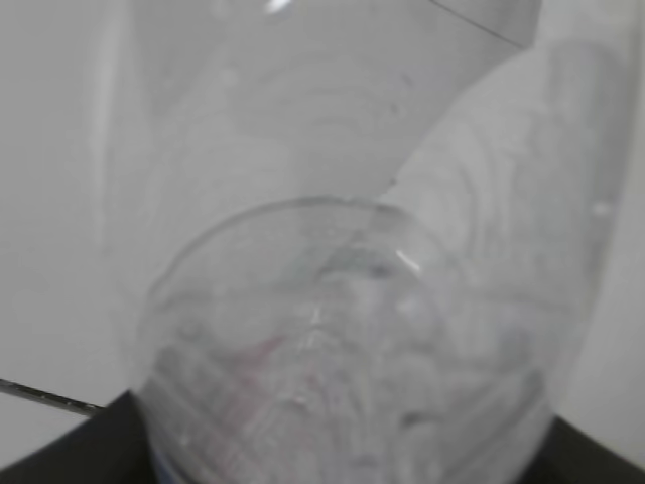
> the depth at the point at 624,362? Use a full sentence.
Along the camera's viewing axis, the point at 624,362 is 24.6 centimetres out.
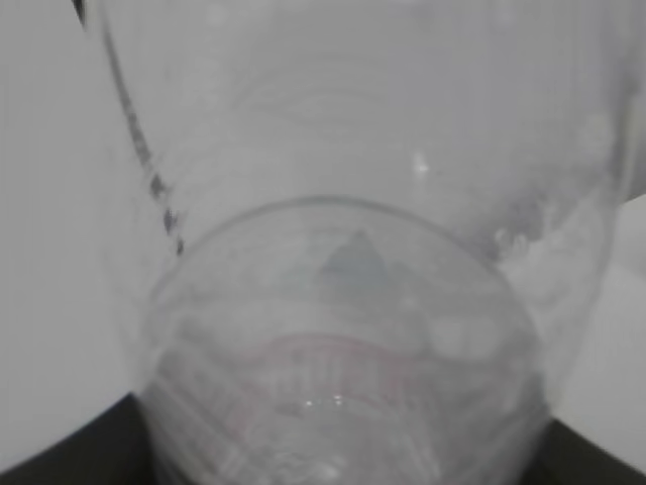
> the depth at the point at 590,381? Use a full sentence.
Along the camera's viewing axis, the point at 590,381 is 31.2 centimetres out.
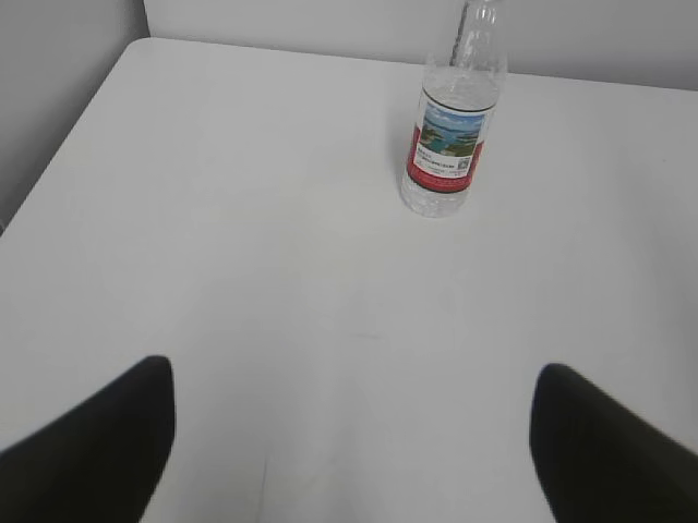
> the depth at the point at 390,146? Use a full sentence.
Along the camera's viewing axis, the point at 390,146 is 58.2 centimetres out.
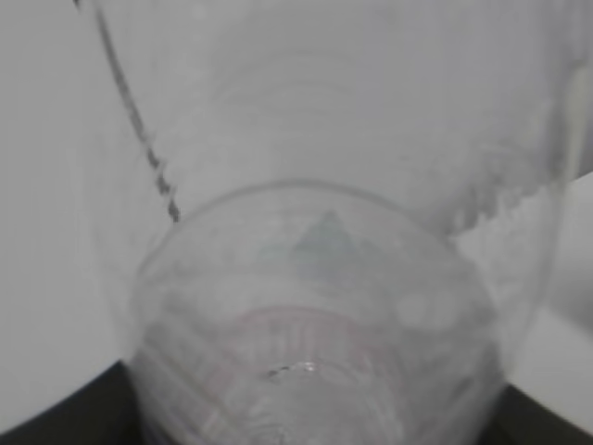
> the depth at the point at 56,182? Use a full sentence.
Along the camera's viewing axis, the point at 56,182 is 32.8 centimetres out.
